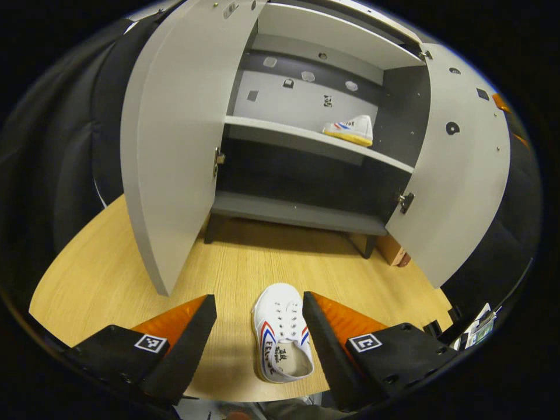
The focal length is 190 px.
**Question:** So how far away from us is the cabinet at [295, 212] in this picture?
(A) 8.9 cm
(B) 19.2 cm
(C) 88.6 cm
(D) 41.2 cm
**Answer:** D

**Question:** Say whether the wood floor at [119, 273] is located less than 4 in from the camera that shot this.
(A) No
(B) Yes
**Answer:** A

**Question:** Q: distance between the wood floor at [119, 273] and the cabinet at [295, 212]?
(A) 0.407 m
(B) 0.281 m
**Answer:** A

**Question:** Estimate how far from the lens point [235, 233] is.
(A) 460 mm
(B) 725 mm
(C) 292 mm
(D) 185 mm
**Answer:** A

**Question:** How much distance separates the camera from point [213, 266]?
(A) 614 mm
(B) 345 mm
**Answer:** B

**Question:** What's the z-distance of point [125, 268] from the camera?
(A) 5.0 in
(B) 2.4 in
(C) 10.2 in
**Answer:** C

